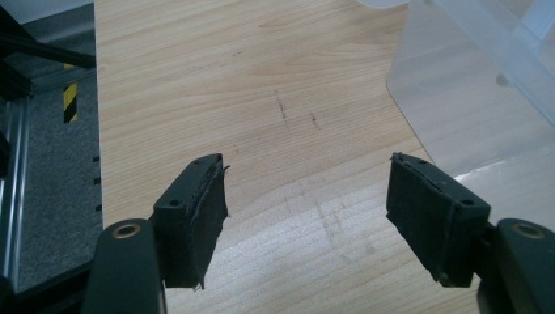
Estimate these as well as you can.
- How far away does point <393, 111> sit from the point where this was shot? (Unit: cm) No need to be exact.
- Roughly 22 cm.
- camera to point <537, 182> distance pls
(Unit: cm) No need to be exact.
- Estimated at 13 cm.
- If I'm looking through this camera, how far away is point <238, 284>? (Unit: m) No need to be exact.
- I'd say 0.18 m.
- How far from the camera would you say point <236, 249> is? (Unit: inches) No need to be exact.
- 7 in from the camera.
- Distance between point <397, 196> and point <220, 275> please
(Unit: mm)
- That's roughly 126 mm.
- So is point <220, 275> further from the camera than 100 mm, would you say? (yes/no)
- yes
